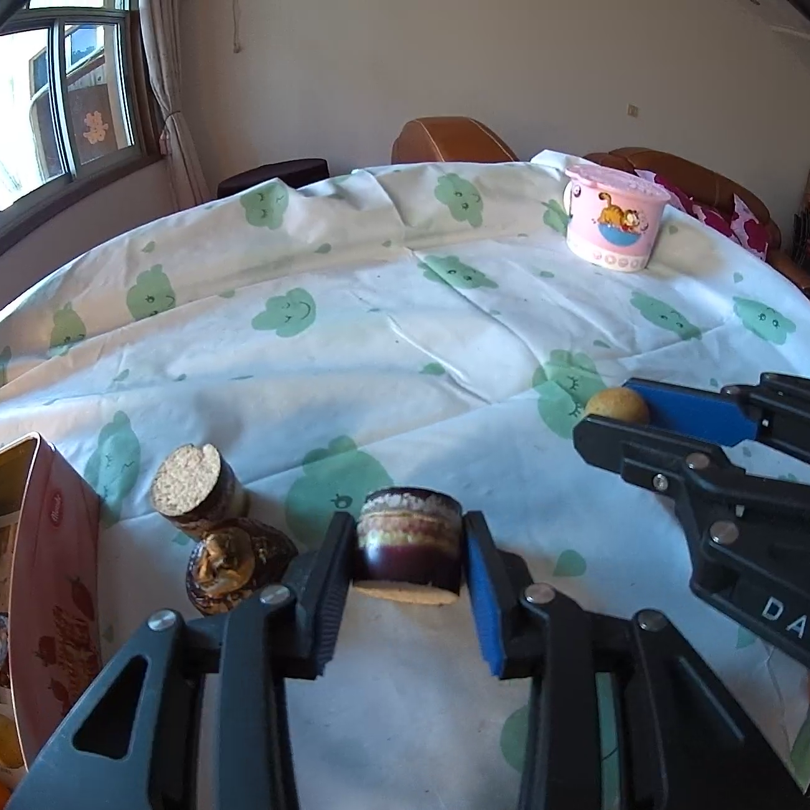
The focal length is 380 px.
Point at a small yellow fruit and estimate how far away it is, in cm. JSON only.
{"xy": [617, 403], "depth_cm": 11.8}
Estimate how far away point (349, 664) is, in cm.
10.3
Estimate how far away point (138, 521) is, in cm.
13.4
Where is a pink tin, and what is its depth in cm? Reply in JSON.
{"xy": [617, 209], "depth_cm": 24.6}
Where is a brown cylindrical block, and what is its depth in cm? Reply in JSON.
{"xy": [409, 555], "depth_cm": 9.9}
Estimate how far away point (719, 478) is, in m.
0.069
